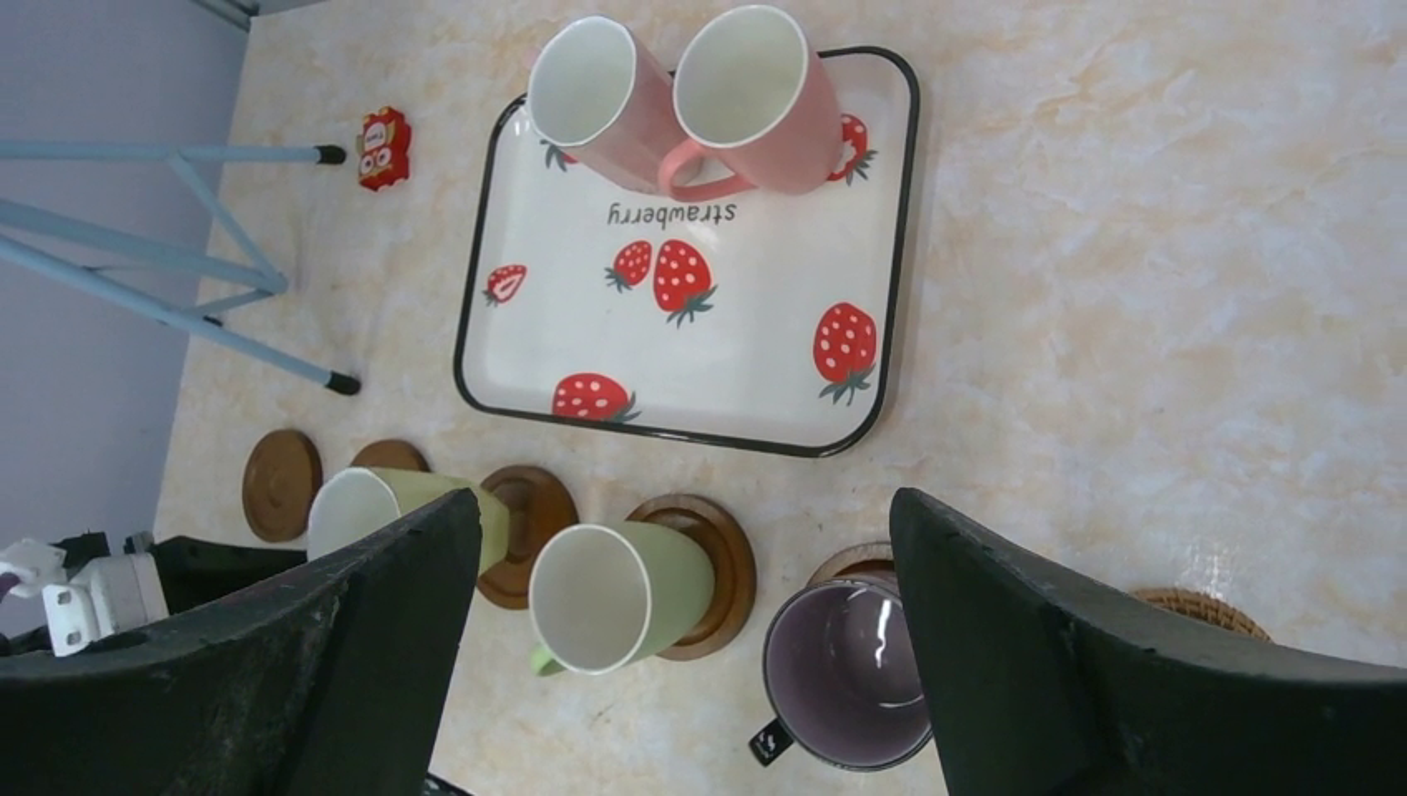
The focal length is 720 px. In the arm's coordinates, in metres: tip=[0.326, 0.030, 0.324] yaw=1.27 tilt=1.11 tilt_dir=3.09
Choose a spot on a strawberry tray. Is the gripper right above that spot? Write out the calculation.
Strawberry tray: at (757, 332)
Where the gripper would land: (927, 524)
Error right in the image ≈ -0.105 m
Error up in the image ≈ 0.128 m
Image right, in the arm's axes = (cos(yaw), sin(yaw)) = (cos(1.27), sin(1.27)) = (0.296, 0.955)
Image up, in the arm's axes = (-sin(yaw), cos(yaw)) = (-0.955, 0.296)
Move = error right × image right + error up × image up = -0.105 × (0.296, 0.955) + 0.128 × (-0.955, 0.296) = (-0.153, -0.062) m
New position = tip + move = (0.326, 0.030) + (-0.153, -0.062) = (0.173, -0.032) m
Distance to move = √((-0.153)² + (-0.062)²) = 0.165 m
Lined up (within 0.02 m)? 0.165 ≥ 0.02, so no
